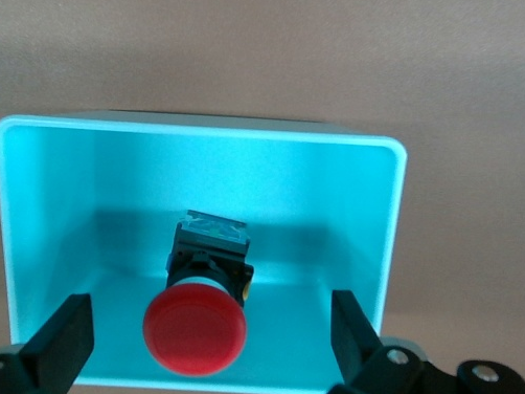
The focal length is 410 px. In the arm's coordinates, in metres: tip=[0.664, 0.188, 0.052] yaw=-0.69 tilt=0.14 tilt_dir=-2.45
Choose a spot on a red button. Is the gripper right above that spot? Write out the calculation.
Red button: at (200, 306)
Spot straight below the gripper: (214, 301)
Offset right in the picture ≈ -0.003 m
Offset up in the picture ≈ 0.011 m
Picture right, in the arm's axes = (cos(yaw), sin(yaw)) = (cos(-0.69), sin(-0.69)) = (0.771, -0.637)
Picture up, in the arm's axes = (-sin(yaw), cos(yaw)) = (0.637, 0.771)
Move = offset right × picture right + offset up × picture up = -0.003 × (0.771, -0.637) + 0.011 × (0.637, 0.771) = (0.005, 0.010) m
New position = tip + move = (0.664, 0.188) + (0.005, 0.010) = (0.669, 0.198) m
Distance to move = √(0.005² + 0.010²) = 0.011 m
Lined up (within 0.02 m)? 0.011 < 0.02, so yes
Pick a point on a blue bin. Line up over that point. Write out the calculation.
Blue bin: at (388, 208)
Spot straight below the gripper: (214, 301)
Offset right in the picture ≈ 0.065 m
Offset up in the picture ≈ 0.042 m
Picture right, in the arm's axes = (cos(yaw), sin(yaw)) = (cos(-0.69), sin(-0.69)) = (0.771, -0.637)
Picture up, in the arm's axes = (-sin(yaw), cos(yaw)) = (0.637, 0.771)
Move = offset right × picture right + offset up × picture up = 0.065 × (0.771, -0.637) + 0.042 × (0.637, 0.771) = (0.077, -0.009) m
New position = tip + move = (0.664, 0.188) + (0.077, -0.009) = (0.741, 0.179) m
Distance to move = √(0.077² + (-0.009)²) = 0.078 m
Lined up before the move (within 0.02 m)? 0.078 ≥ 0.02, so no
